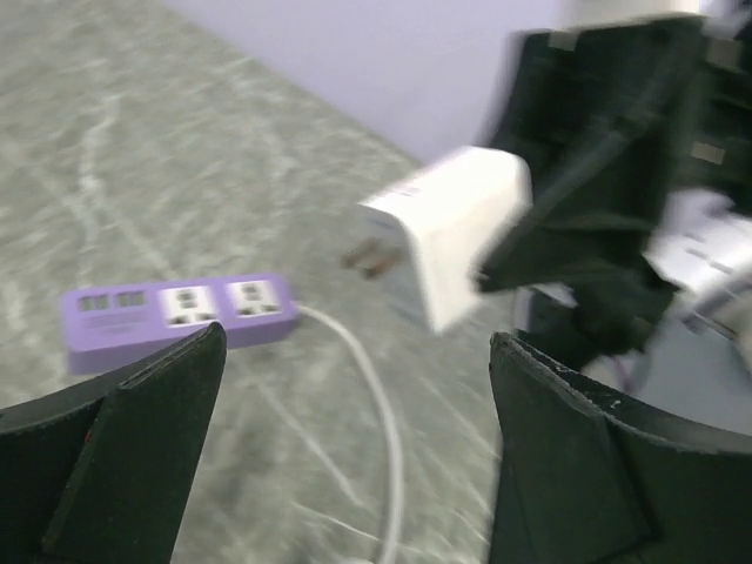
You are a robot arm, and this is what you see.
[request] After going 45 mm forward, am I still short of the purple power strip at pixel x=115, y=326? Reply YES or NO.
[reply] YES
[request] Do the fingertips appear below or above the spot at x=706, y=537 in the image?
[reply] Above
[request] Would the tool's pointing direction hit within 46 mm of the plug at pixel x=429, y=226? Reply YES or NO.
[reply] YES
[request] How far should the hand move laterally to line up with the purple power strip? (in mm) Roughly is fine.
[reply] Left by 165 mm
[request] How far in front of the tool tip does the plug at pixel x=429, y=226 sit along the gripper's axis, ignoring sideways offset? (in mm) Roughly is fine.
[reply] 30 mm
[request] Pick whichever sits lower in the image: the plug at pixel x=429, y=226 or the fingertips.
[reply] The fingertips
